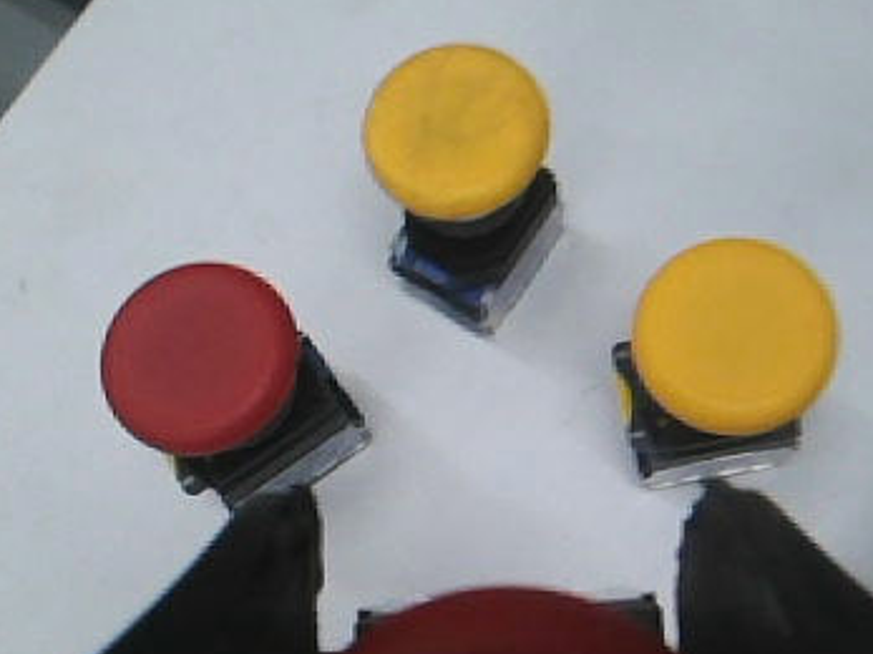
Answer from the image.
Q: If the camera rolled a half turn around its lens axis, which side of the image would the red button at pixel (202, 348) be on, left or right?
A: Right.
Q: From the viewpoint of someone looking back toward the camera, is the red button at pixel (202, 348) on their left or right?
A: Right.
